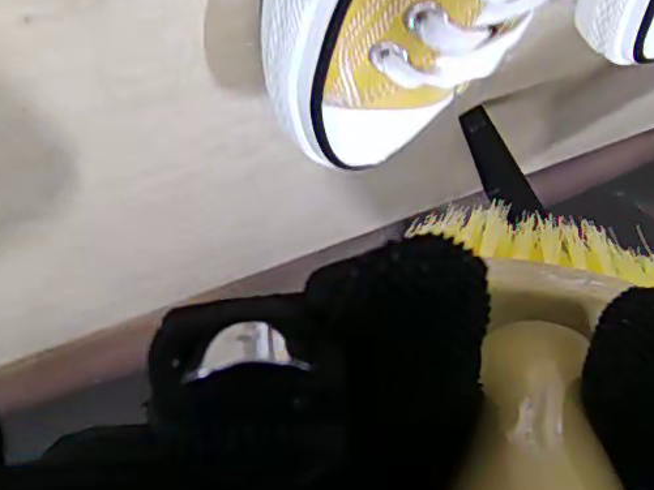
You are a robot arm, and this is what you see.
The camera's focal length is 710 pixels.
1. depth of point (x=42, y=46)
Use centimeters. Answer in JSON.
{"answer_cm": 20.6}
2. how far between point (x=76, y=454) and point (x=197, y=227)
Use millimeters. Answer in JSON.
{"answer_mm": 315}
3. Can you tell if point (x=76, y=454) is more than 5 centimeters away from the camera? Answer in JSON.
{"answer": true}
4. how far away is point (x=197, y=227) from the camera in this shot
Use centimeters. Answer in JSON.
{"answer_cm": 39.1}
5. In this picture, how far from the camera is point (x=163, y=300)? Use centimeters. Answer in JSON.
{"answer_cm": 48.4}
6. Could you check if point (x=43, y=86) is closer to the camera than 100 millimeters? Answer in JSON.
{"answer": false}
